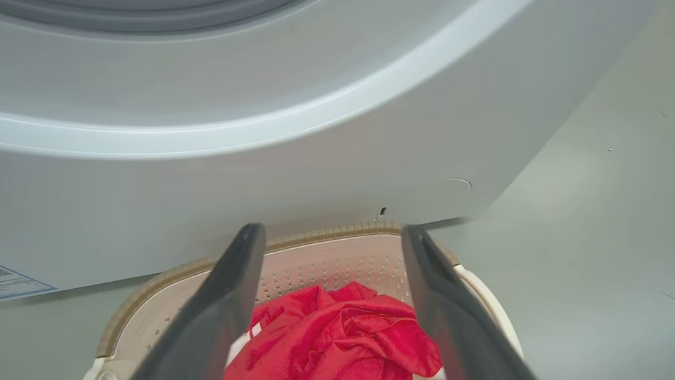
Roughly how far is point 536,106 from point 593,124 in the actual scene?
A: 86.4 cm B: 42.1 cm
B
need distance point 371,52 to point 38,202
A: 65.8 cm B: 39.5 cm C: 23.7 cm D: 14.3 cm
C
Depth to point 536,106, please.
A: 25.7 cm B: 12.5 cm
A
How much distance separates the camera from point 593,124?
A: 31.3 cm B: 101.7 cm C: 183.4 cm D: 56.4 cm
D
